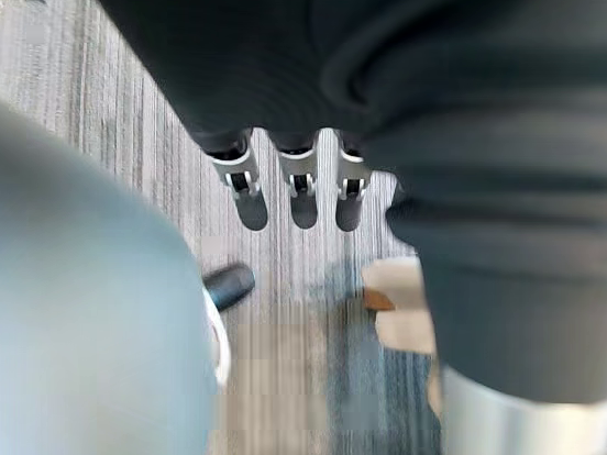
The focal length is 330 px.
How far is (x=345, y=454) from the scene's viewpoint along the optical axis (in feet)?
1.93

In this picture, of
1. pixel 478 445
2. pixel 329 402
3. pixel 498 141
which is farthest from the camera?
pixel 329 402

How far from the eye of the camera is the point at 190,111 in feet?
0.30

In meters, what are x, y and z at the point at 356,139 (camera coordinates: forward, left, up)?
(0.111, -0.018, 0.029)

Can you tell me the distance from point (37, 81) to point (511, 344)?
809mm

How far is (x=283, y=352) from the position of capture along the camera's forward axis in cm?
60.0

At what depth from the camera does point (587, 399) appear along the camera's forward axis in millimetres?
61

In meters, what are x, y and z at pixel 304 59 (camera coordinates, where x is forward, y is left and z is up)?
(0.068, 0.000, 0.033)

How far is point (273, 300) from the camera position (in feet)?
2.00

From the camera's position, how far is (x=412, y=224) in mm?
69

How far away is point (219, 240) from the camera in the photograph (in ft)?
2.02

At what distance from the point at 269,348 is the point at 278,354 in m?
0.02

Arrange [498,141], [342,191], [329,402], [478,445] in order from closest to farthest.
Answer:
[498,141]
[478,445]
[342,191]
[329,402]

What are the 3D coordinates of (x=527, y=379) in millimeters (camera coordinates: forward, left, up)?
(65, -46, -31)

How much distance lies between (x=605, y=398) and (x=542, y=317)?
22 mm

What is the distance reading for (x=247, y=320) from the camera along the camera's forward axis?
23.68 inches

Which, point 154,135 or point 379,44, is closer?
point 379,44

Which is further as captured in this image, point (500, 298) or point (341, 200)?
point (341, 200)

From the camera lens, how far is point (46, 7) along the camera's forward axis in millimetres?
645

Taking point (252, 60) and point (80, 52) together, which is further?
point (80, 52)

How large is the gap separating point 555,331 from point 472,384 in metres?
0.02
